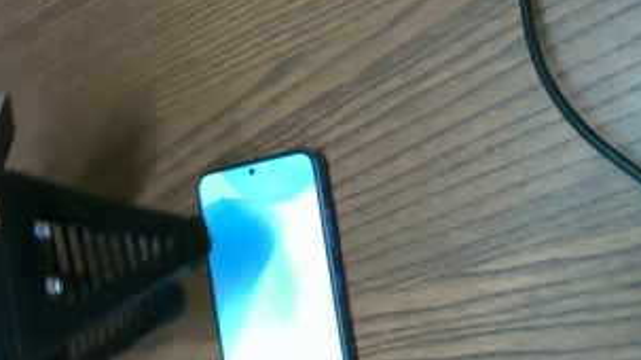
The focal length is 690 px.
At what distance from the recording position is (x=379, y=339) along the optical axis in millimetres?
314

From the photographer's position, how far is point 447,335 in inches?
11.65

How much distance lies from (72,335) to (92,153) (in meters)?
0.176

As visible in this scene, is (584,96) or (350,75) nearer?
(584,96)

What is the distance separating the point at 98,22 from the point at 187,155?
102 millimetres

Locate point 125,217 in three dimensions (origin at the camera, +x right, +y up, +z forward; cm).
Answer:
(-7.5, -1.5, 28.4)

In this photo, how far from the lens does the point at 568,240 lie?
26.6 centimetres

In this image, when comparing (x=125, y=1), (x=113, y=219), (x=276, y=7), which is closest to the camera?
(x=113, y=219)

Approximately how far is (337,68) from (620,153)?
5.38 inches

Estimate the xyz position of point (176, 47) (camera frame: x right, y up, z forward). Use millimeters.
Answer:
(-75, 70, 383)

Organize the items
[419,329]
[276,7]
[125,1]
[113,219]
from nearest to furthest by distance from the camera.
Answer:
[113,219]
[419,329]
[276,7]
[125,1]

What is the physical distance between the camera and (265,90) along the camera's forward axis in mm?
350

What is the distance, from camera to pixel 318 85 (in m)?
0.332

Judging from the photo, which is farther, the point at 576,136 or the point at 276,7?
the point at 276,7

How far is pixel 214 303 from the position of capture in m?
0.361

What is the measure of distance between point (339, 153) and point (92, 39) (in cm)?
18.1

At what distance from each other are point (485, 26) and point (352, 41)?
0.066 metres

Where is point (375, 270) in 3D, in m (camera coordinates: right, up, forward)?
(0.026, -0.041, 0.316)

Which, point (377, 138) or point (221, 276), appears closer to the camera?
point (377, 138)

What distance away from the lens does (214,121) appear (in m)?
0.369

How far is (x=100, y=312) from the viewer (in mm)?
272

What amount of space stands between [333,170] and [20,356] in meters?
0.148

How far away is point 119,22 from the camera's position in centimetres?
40.7
